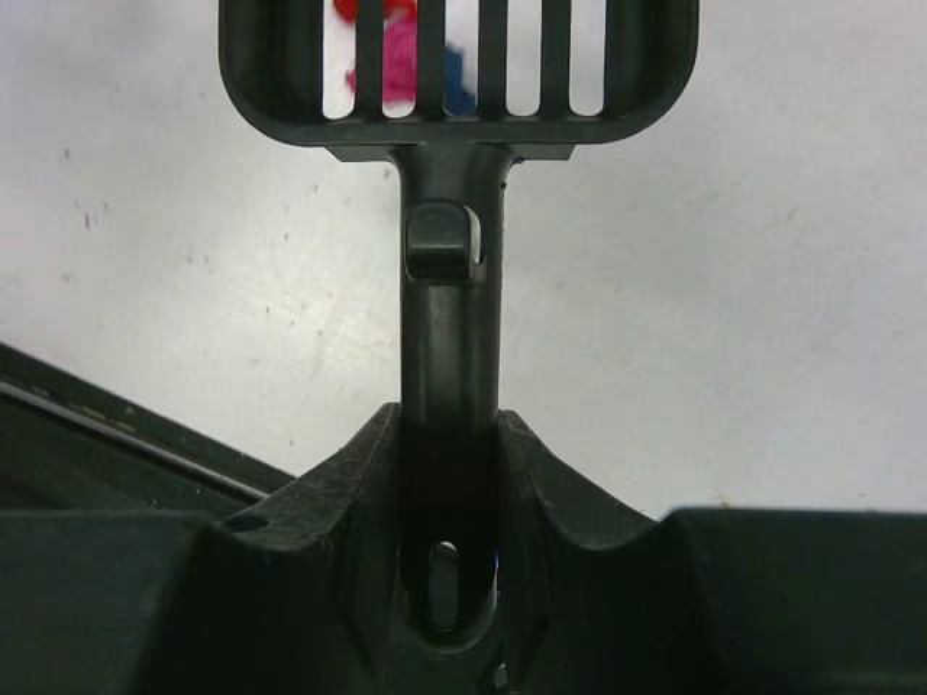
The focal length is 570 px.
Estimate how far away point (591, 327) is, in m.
0.38
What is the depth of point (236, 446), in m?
0.41
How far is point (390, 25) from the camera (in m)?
0.32
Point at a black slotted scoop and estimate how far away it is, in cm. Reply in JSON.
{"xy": [455, 159], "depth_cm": 11.8}
